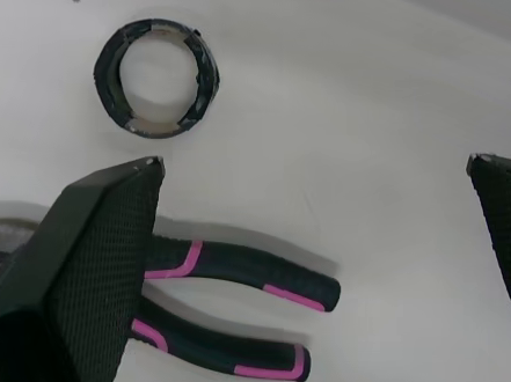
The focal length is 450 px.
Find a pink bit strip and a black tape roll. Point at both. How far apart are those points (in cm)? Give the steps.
Pink bit strip: pixel (182, 271), depth: about 17.6 cm
Black tape roll: pixel (107, 79), depth: about 16.8 cm
Offset in the image plane: about 7.9 cm
Depth offset = 17.6 - 16.8 = 0.8 cm
Straight-line distance = sqrt(offset in the image plane^2 + depth offset^2) = sqrt(7.9^2 + 0.8^2) = 7.9 cm
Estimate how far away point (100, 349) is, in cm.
6.9
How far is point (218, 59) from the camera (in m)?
0.174
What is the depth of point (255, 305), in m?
0.199
